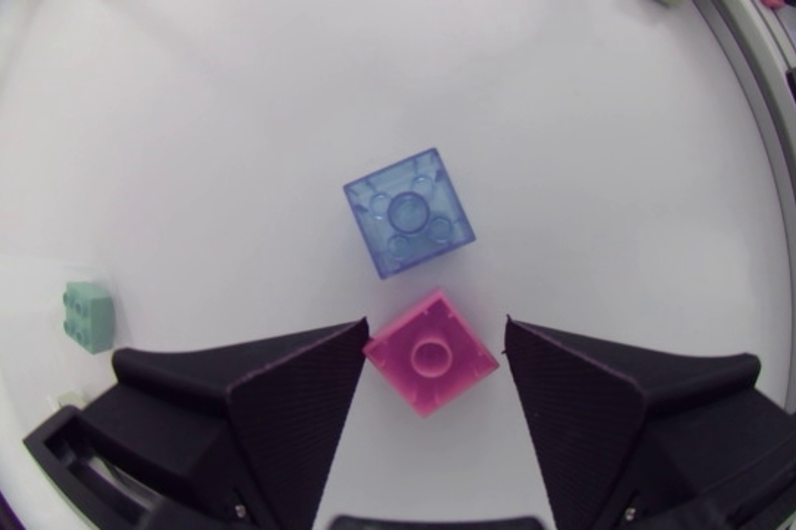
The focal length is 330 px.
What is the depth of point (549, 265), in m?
0.123
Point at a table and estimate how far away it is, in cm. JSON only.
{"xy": [612, 162], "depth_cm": 12.5}
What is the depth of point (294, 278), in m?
0.120
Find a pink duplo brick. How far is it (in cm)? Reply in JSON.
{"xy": [431, 358], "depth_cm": 10.1}
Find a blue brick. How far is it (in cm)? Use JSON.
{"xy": [409, 212], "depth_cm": 10.1}
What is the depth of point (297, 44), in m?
0.120
